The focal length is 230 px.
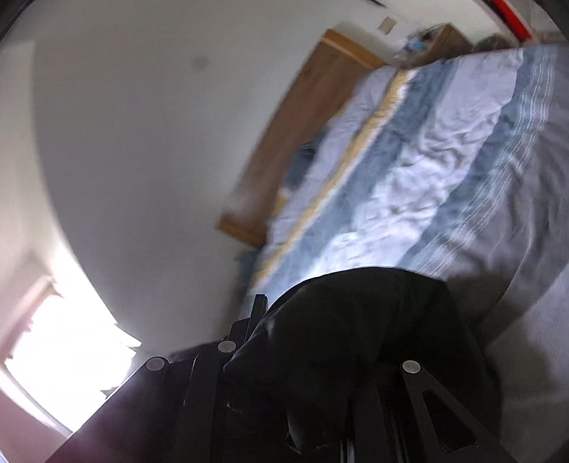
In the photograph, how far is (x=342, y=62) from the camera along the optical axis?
1206mm

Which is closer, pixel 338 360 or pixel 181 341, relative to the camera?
pixel 338 360

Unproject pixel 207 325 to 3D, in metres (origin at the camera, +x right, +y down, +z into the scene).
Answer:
(-0.622, 0.747, 1.696)

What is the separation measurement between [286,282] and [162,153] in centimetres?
158.5

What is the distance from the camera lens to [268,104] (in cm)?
144.8

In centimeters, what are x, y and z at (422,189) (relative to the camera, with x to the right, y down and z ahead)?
(27.9, -8.7, 40.8)

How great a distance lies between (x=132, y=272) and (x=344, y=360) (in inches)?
82.03

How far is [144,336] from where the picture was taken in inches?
52.66

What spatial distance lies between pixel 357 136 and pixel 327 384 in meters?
1.192

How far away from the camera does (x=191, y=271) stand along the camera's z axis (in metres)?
2.013

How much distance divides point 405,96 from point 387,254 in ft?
2.247

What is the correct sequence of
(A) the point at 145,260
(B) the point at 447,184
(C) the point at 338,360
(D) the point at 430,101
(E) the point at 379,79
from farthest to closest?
1. (A) the point at 145,260
2. (E) the point at 379,79
3. (D) the point at 430,101
4. (B) the point at 447,184
5. (C) the point at 338,360

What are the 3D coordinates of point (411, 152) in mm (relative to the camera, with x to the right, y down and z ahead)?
(328, -207, 515)

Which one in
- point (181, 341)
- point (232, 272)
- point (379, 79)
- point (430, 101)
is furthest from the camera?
point (232, 272)

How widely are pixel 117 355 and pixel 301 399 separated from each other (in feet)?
5.889

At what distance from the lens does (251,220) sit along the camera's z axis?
188.4cm

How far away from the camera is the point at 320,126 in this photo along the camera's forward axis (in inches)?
57.25

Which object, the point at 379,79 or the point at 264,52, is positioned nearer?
the point at 379,79

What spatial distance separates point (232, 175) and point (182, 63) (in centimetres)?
106.1

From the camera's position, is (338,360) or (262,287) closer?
(338,360)

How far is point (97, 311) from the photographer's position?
1.224 meters

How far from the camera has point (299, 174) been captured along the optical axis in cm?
151.6

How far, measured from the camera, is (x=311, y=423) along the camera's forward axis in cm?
6.0
